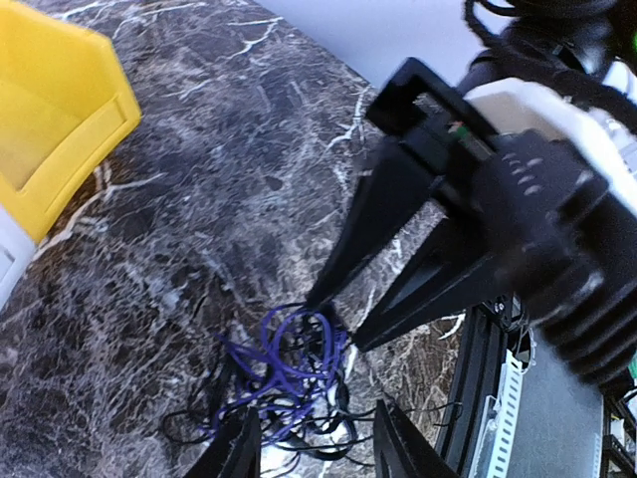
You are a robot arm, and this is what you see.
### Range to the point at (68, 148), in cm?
16.2 cm.

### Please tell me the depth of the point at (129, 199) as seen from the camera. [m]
0.216 m.

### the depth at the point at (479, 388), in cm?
30.1 cm.

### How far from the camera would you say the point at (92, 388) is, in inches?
6.0 in.

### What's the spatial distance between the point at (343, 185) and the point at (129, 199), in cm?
19.8 cm.

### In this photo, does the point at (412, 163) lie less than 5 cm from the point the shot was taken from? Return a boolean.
False

